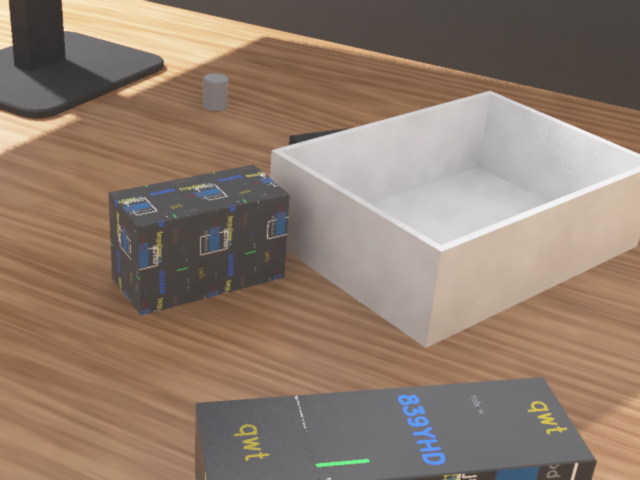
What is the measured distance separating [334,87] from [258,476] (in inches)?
28.29

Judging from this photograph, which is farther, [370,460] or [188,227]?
[188,227]

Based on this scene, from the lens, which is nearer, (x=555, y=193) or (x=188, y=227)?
(x=188, y=227)

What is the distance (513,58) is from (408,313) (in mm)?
725

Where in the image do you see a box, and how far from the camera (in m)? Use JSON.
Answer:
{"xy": [197, 237], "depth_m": 0.676}

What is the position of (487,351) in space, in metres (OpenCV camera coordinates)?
(0.119, 0.079, 0.675)

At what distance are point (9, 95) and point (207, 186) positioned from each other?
39.0cm

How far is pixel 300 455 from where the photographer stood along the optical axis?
1.525 feet

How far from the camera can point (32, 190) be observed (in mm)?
834

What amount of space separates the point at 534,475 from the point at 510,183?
1.556 ft

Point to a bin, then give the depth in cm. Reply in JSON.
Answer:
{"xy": [451, 198], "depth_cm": 87.3}

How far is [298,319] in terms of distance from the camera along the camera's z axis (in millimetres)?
692

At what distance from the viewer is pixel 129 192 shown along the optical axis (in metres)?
0.69

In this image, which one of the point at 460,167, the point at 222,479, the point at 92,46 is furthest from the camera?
the point at 92,46

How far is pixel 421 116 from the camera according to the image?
33.35 inches

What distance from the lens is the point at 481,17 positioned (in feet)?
4.27

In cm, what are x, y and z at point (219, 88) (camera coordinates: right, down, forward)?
(-10.6, -16.0, 100.5)

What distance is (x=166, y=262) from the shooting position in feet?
2.20

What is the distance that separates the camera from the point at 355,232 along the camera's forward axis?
2.294 feet
